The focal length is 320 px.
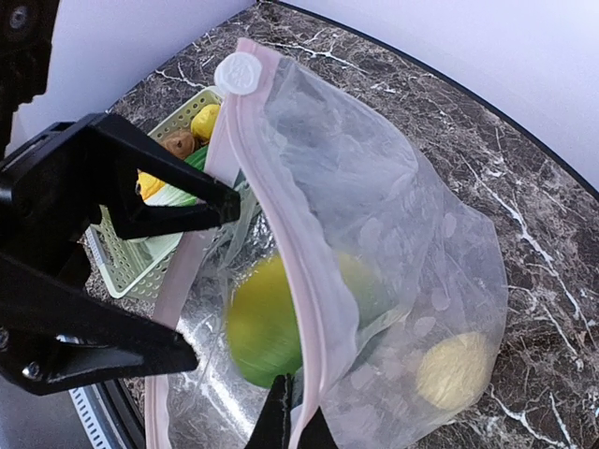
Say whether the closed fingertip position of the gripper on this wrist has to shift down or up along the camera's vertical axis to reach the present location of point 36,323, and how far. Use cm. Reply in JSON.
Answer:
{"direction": "up", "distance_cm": 2.6}

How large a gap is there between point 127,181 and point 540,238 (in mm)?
455

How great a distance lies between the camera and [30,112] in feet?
1.91

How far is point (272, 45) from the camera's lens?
2.011 feet

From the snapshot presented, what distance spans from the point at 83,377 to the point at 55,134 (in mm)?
104

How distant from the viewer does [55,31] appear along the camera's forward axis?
1.631 ft

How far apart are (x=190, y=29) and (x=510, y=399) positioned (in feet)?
3.20

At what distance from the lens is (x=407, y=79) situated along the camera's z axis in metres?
0.49

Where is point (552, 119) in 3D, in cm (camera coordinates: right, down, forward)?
(39.7, -16.0, 35.5)

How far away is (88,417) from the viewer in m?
0.37

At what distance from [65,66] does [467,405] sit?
981mm

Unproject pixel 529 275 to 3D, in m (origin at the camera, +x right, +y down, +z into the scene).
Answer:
(0.300, 0.063, 0.324)

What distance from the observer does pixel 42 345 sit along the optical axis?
86mm

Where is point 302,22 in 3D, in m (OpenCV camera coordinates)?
(0.027, -0.458, 0.629)

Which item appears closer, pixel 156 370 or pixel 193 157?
pixel 156 370

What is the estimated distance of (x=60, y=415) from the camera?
1.255ft

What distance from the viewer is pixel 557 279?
0.31 meters

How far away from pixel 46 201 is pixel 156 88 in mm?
665

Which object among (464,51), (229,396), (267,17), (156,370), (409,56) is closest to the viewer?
(156,370)

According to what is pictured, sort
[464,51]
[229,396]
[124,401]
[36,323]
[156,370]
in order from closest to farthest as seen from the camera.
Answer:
1. [36,323]
2. [156,370]
3. [229,396]
4. [124,401]
5. [464,51]

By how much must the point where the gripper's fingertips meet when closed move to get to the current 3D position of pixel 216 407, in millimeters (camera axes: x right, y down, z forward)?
(-87, 160, 232)

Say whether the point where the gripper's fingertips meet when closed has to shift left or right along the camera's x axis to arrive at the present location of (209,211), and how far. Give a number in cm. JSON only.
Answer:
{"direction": "left", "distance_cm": 3.7}

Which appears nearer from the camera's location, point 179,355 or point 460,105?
point 179,355

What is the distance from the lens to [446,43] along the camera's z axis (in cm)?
43.9

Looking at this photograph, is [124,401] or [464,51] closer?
[124,401]

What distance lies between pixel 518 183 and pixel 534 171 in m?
0.04

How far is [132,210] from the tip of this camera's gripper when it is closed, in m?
0.12
